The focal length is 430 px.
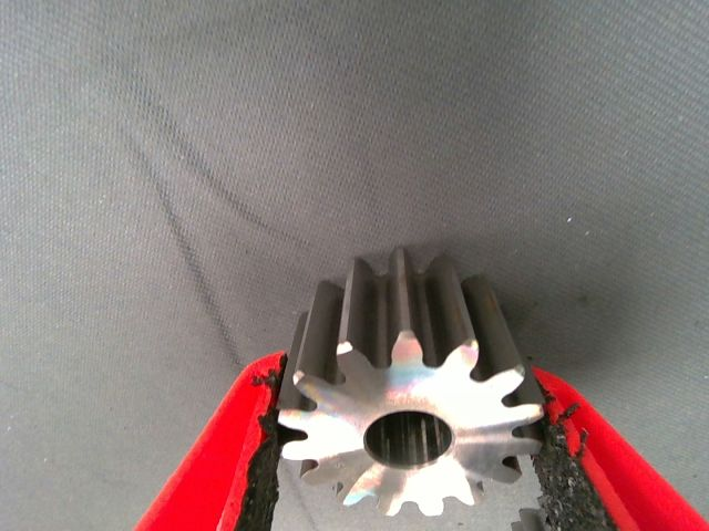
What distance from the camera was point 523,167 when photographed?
8.6 cm

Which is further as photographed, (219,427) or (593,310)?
(593,310)

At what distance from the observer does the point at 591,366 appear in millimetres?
114

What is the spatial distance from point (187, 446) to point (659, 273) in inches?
5.49

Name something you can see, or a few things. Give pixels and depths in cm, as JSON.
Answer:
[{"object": "larger gear", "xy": [404, 408], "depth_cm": 7.3}]

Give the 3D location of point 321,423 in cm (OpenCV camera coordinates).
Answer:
(-0.7, 2.7, 7.5)

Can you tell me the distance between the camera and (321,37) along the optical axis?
0.074 metres

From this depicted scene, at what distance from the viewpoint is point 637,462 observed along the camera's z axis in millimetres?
64

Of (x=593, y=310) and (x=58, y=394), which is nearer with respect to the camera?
(x=593, y=310)

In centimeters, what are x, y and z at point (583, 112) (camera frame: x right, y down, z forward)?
(4.1, -3.0, 8.0)

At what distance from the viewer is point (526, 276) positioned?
0.099 meters

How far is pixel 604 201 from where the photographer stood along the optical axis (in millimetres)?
89

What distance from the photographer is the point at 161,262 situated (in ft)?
0.325

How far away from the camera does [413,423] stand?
0.083 m

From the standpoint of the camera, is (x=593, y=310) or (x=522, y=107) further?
(x=593, y=310)

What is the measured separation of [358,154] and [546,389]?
0.187 ft

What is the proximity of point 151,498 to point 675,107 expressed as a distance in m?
0.186

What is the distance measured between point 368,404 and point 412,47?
0.062 meters
